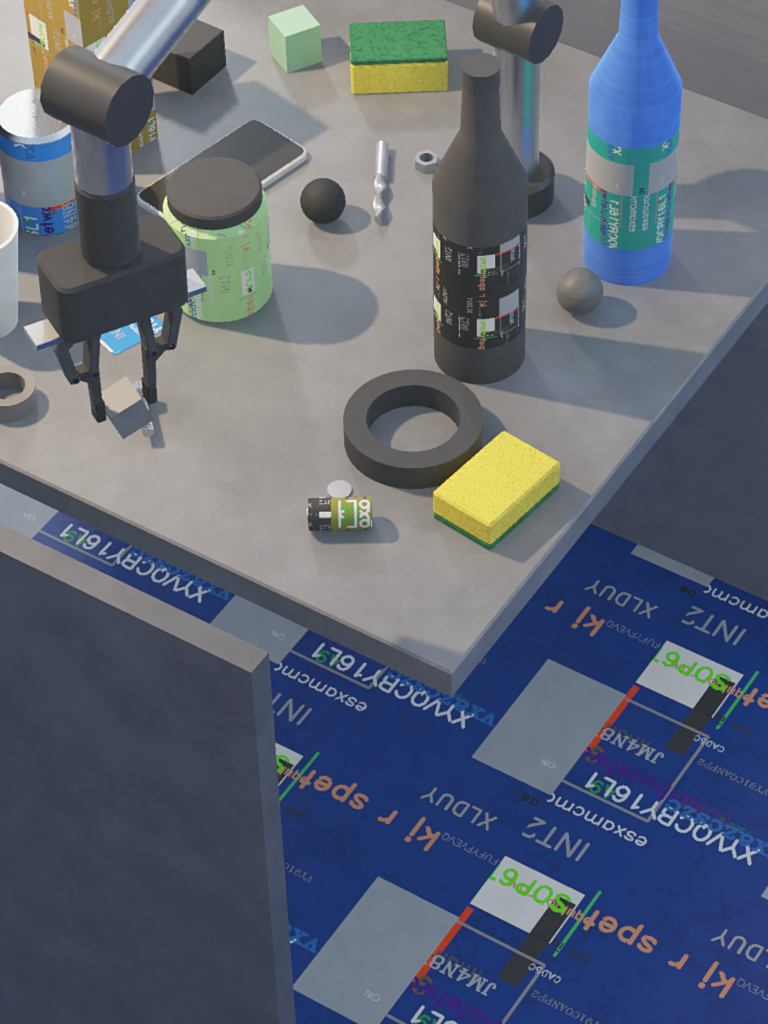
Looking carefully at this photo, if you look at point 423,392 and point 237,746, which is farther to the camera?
point 423,392

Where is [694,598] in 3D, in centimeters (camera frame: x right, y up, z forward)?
(33.8, -9.4, 324.1)

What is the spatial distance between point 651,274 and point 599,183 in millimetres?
107

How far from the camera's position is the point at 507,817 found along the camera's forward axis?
3040mm

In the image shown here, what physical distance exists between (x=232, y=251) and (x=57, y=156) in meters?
0.19

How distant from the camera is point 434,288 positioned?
7.918ft

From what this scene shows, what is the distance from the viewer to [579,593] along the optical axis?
324.9 centimetres

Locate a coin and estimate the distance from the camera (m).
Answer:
[339, 489], 2.370 m

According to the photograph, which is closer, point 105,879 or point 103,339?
point 105,879

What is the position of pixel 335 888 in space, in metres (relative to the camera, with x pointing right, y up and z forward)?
(-0.049, -0.377, 2.983)

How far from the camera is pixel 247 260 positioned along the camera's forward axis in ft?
8.08

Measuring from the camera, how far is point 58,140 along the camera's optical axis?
2.52m

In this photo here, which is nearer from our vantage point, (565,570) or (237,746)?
(237,746)

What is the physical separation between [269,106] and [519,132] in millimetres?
283

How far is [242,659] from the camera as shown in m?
1.90

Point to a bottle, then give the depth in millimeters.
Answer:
(480, 239), 2337 millimeters

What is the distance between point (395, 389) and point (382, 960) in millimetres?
738

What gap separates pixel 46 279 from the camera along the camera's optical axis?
2.09m

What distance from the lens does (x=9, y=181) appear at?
2.56m
